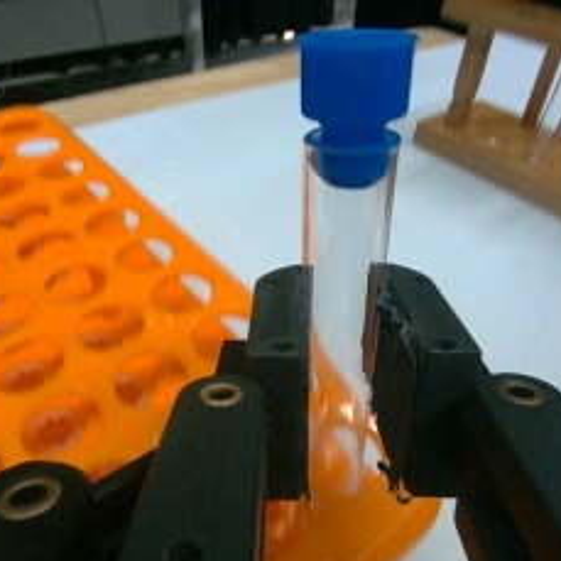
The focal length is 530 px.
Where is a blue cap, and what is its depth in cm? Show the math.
Position in the image: (356, 60)
Edge pixels: (357, 30), (357, 184)
Size in the image = 184 - 30 = 154 px
Actual size ~ 1.8 cm
Distance from the camera = focal length * actual size / size in the image = 530 * 1.8 / 154 = 6.2 cm
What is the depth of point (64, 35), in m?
1.491
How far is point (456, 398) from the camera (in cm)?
7.5
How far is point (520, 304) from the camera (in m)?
0.232
